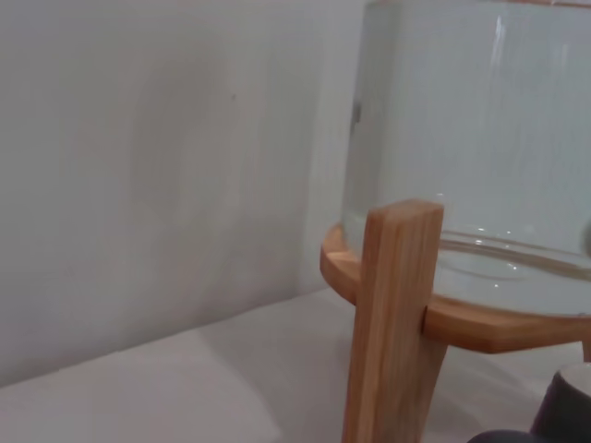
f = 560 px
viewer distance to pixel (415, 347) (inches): 8.7
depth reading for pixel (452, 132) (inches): 9.1
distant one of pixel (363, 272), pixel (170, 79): pixel (170, 79)
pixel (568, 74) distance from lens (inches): 8.1
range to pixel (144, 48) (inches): 13.3
